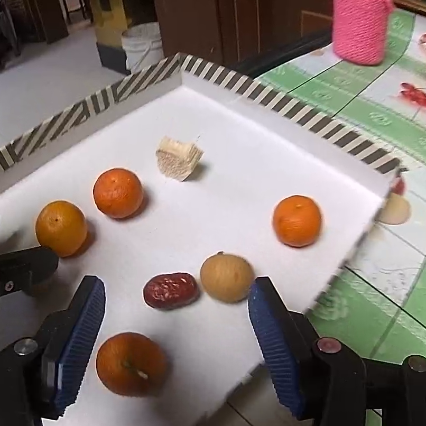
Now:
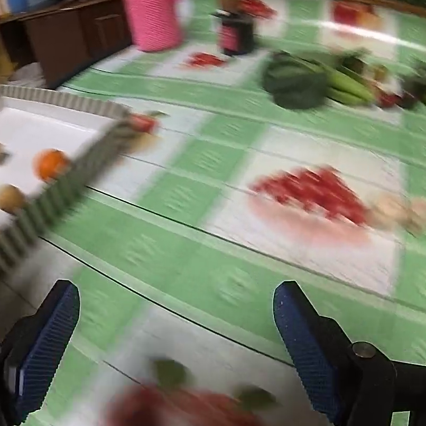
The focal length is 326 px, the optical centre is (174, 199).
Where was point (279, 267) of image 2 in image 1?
out of view
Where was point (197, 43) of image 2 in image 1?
[400, 69]
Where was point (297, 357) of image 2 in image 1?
on the gripper
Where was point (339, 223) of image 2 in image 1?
out of view
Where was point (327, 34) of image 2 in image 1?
out of view
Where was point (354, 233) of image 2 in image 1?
out of view
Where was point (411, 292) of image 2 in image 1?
out of view
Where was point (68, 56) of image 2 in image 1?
[194, 25]
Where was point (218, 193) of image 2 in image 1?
out of view
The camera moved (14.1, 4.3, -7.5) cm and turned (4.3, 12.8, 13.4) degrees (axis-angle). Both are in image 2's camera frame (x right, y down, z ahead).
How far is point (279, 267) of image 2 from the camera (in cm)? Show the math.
Same point in image 1: out of view, so can't triangulate
Depth by eye ~ 18.9 cm
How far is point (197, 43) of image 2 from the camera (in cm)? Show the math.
Same point in image 1: (400, 69)
Lens distortion: too large to triangulate
Depth by eye ~ 49.2 cm
